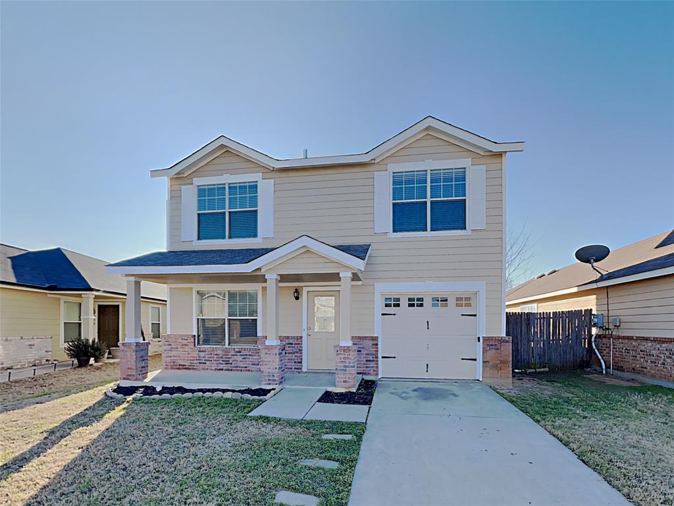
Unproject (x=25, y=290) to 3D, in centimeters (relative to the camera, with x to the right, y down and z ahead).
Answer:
(-944, 115, 1046)

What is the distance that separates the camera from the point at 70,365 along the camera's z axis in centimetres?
1125

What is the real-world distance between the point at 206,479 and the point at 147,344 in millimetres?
5834

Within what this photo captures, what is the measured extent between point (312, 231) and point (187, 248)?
144 inches

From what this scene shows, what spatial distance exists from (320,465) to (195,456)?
5.38 feet

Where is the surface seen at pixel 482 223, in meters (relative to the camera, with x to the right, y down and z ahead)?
(3.60, -0.72, 8.52)

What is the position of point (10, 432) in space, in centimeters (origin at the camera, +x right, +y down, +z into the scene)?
(-504, 276, 531)

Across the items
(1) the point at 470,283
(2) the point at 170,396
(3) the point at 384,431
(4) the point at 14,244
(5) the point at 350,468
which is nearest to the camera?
(5) the point at 350,468

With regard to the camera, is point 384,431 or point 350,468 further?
point 384,431

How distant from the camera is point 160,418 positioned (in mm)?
5883

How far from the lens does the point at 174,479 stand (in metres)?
3.79

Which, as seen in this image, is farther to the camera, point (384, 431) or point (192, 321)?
point (192, 321)

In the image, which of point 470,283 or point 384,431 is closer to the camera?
point 384,431

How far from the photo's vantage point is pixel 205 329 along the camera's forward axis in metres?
9.69

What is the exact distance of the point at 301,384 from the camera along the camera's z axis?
7.87m

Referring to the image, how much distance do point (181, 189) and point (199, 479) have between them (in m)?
8.11

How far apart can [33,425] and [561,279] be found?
17.5 m

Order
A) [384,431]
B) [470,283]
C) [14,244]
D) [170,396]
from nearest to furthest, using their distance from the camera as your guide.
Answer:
[384,431] < [170,396] < [470,283] < [14,244]

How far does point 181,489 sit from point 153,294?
14309 mm

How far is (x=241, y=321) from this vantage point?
31.2ft

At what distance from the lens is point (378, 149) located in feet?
29.3

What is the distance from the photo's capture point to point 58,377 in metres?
9.62

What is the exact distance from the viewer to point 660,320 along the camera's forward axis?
27.9 feet
